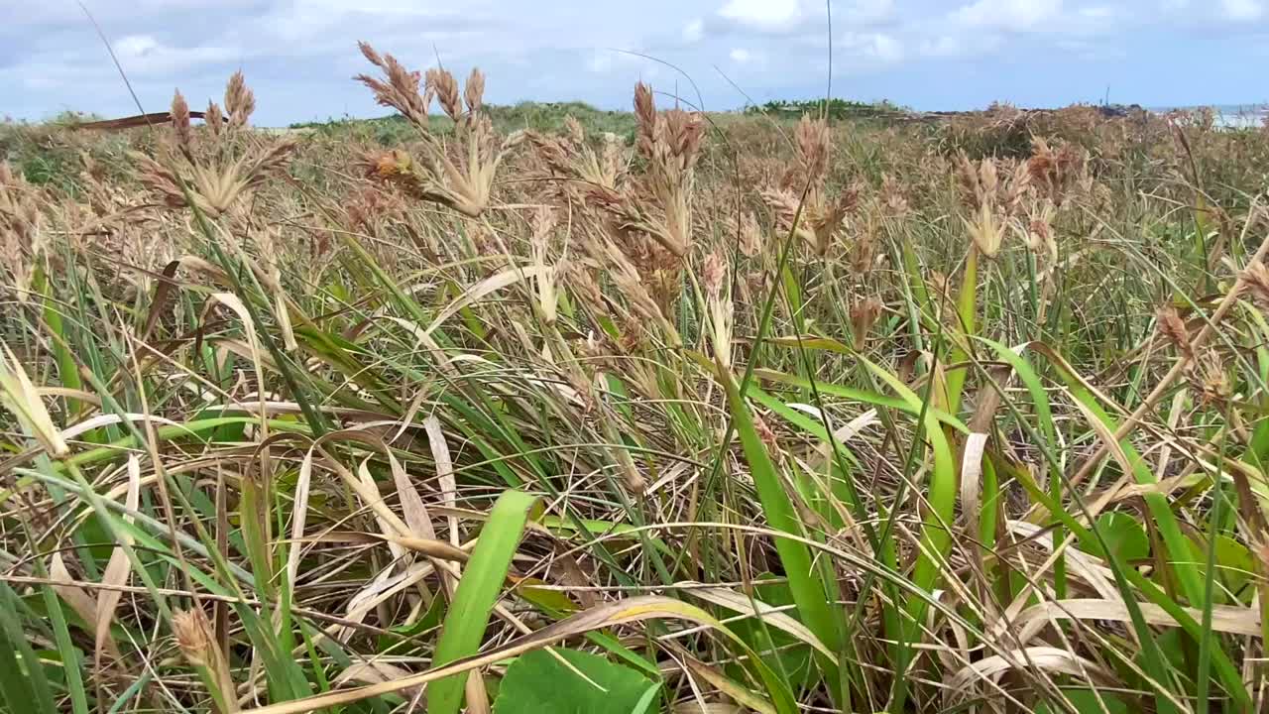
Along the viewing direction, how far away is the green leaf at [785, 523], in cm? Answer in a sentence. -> The green leaf at [785, 523] is at a depth of 66.5cm.
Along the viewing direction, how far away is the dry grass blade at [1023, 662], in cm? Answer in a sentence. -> The dry grass blade at [1023, 662] is at a depth of 65.6cm.
